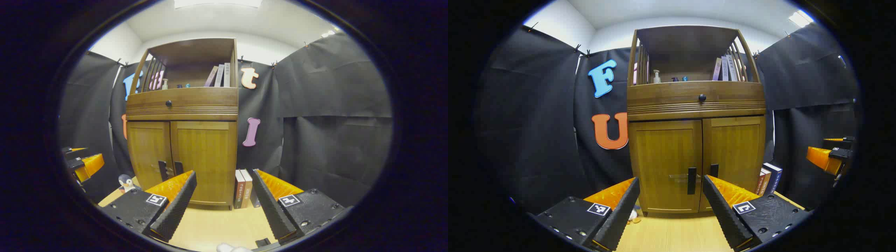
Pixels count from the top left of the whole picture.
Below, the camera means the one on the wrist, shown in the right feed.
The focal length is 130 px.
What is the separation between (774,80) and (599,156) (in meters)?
1.66

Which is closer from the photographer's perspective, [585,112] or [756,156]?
[756,156]

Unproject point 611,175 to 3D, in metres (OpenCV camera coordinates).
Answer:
(-0.471, 0.441, 0.854)

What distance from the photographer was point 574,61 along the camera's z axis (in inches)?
25.78

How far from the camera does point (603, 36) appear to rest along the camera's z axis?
835 millimetres

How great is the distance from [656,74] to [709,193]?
75.1 cm

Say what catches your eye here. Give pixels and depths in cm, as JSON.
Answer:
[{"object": "wooden shoe cabinet", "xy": [694, 109], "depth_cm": 41.7}, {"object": "black handle", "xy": [714, 170], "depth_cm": 42.6}]

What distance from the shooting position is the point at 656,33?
49.2cm

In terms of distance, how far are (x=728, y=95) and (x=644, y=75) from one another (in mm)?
458

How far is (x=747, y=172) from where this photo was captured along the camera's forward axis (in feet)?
1.41

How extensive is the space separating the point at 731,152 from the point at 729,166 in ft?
0.21

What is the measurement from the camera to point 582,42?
30.07 inches

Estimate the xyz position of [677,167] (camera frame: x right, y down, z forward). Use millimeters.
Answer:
(22, 172, 440)

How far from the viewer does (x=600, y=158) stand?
0.84 metres

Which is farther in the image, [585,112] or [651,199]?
[585,112]

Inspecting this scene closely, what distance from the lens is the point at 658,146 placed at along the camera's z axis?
43.7 cm

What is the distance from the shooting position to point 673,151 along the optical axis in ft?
1.43
